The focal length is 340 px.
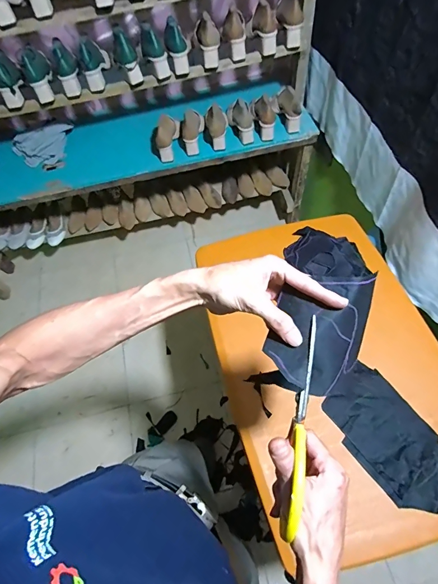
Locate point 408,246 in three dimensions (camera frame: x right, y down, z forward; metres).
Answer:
(0.489, -0.117, 0.884)

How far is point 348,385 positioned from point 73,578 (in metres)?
0.64

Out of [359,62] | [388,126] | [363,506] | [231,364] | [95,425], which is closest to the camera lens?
[363,506]

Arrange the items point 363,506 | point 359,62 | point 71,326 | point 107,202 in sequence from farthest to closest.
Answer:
point 107,202 > point 359,62 > point 363,506 > point 71,326

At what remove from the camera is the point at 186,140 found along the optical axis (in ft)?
4.14

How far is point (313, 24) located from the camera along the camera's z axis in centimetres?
119.4

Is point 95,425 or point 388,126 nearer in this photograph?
point 388,126

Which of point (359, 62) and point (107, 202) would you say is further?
point (107, 202)

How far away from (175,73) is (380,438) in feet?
3.99

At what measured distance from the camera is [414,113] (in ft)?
2.71

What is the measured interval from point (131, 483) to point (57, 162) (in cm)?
138.0

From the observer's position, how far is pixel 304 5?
1103mm

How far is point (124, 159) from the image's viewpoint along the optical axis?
5.101ft

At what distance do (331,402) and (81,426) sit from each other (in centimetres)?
113.3

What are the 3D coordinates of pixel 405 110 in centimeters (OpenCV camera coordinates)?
(46.7, -45.5, 85.5)

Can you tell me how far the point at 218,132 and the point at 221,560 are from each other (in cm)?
122.2

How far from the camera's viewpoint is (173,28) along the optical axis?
3.561 feet

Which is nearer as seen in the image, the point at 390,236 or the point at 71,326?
the point at 71,326

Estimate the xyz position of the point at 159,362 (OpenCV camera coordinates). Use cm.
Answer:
(-27.4, 32.5, 156.9)

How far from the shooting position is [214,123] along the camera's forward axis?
4.007ft

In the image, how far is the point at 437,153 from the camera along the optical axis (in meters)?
0.75

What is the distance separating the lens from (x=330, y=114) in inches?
49.85

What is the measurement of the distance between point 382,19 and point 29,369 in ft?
3.69
